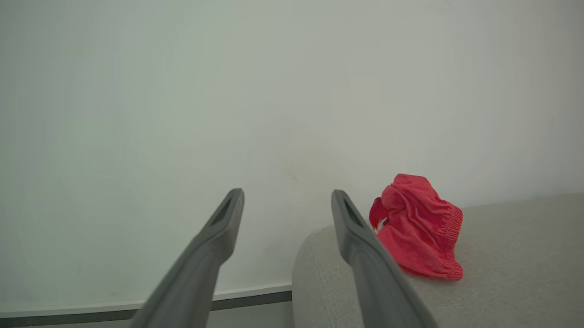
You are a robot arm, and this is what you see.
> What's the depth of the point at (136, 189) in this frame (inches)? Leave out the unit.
23
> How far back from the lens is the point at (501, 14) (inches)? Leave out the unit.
21
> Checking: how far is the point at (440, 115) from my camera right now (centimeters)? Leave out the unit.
60
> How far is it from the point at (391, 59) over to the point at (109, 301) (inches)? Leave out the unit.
42
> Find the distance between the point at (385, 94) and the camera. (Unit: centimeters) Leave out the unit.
57
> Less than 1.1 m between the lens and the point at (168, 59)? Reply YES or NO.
YES
